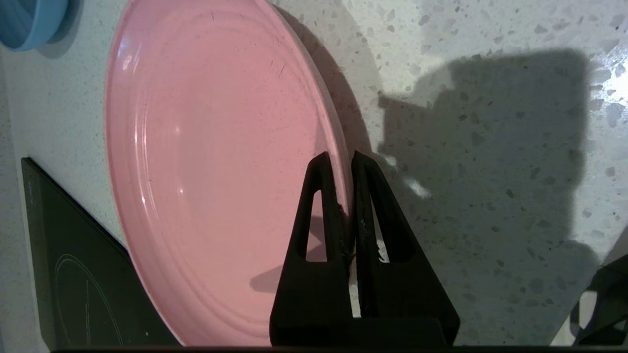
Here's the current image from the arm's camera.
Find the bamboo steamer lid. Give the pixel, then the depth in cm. I can't find the bamboo steamer lid in this picture.
Locate the salmon-pink plate with one point. [215, 161]
Which object has the greater depth, pixel [176, 246] or pixel [477, 216]? Answer in a sentence. Between pixel [176, 246] and pixel [477, 216], the object deeper in the scene is pixel [176, 246].
